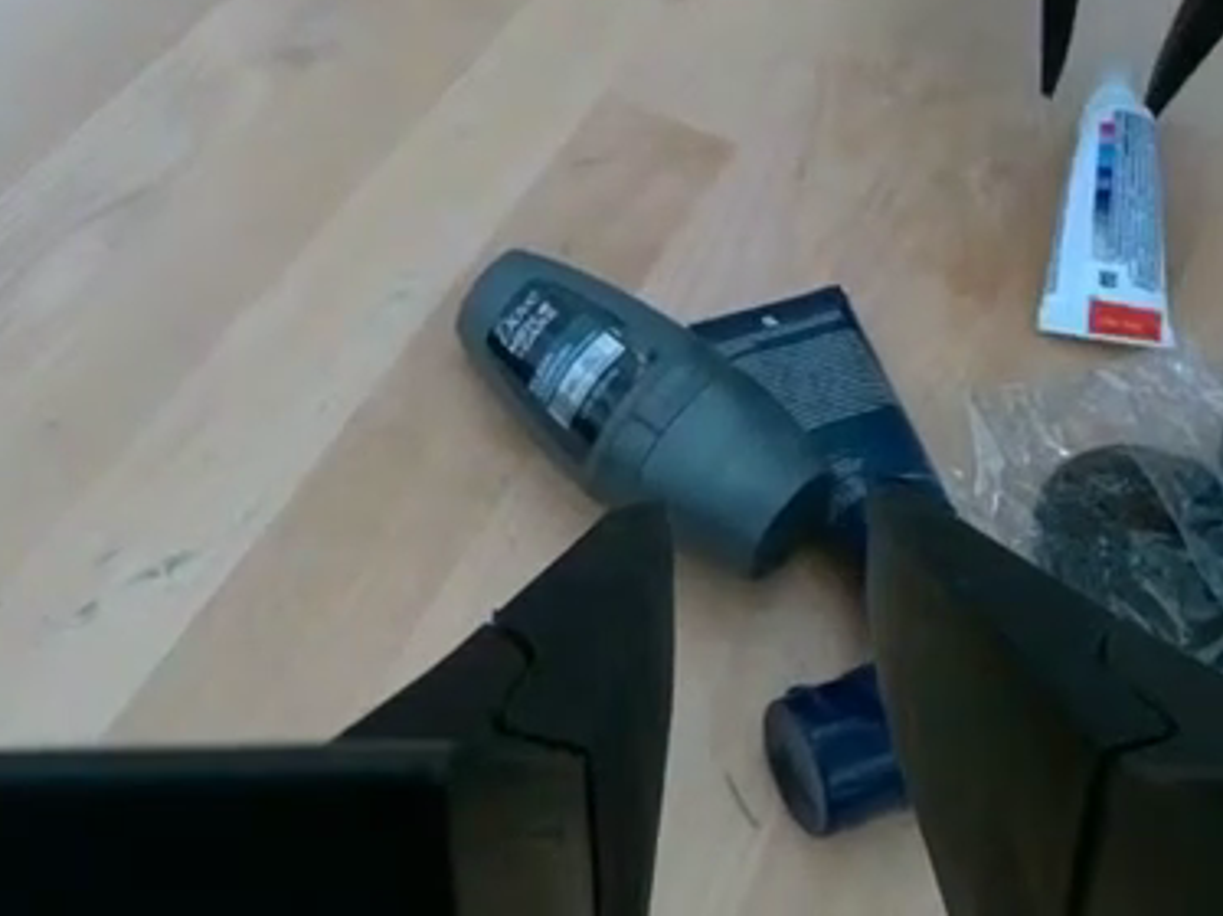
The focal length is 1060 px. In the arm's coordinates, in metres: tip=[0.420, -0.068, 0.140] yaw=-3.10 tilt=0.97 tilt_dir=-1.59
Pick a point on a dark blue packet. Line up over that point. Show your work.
Dark blue packet: pixel (806, 361)
Where the gripper would land: (661, 819)
Gap right in the picture: about 0.037 m
Gap up in the picture: about 0.109 m
Picture right, in the arm's axes = (cos(yaw), sin(yaw)) = (cos(-3.10), sin(-3.10)) = (-0.999, -0.042)
Picture up, in the arm's axes = (-sin(yaw), cos(yaw)) = (0.042, -0.999)
Move = gap right * picture right + gap up * picture up = 0.037 * (-0.999, -0.042) + 0.109 * (0.042, -0.999) = (-0.032, -0.110) m
New position = tip + move = (0.420, -0.068) + (-0.032, -0.110) = (0.388, -0.178) m
Distance to move = sqrt((-0.032)^2 + (-0.110)^2) = 0.115 m
Lined up to begin with (within 0.02 m)? 0.115 >= 0.02, so no
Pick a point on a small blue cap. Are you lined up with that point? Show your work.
Small blue cap: pixel (828, 744)
Where the gripper would land: (661, 819)
Gap right in the picture: about 0.031 m
Gap up in the picture: about 0.009 m
Picture right, in the arm's axes = (cos(yaw), sin(yaw)) = (cos(-3.10), sin(-3.10)) = (-0.999, -0.042)
Picture up, in the arm's axes = (-sin(yaw), cos(yaw)) = (0.042, -0.999)
Move = gap right * picture right + gap up * picture up = 0.031 * (-0.999, -0.042) + 0.009 * (0.042, -0.999) = (-0.031, -0.010) m
New position = tip + move = (0.420, -0.068) + (-0.031, -0.010) = (0.389, -0.078) m
Distance to move = sqrt((-0.031)^2 + (-0.010)^2) = 0.033 m
Lined up (within 0.02 m)? 0.033 >= 0.02, so no
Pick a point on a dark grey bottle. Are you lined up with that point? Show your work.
Dark grey bottle: pixel (655, 407)
Where the gripper would land: (661, 819)
Gap right in the picture: about -0.005 m
Gap up in the picture: about 0.077 m
Picture right, in the arm's axes = (cos(yaw), sin(yaw)) = (cos(-3.10), sin(-3.10)) = (-0.999, -0.042)
Picture up, in the arm's axes = (-sin(yaw), cos(yaw)) = (0.042, -0.999)
Move = gap right * picture right + gap up * picture up = -0.005 * (-0.999, -0.042) + 0.077 * (0.042, -0.999) = (0.008, -0.077) m
New position = tip + move = (0.420, -0.068) + (0.008, -0.077) = (0.428, -0.145) m
Distance to move = sqrt(0.008^2 + (-0.077)^2) = 0.077 m
Lined up (within 0.02 m)? 0.077 >= 0.02, so no
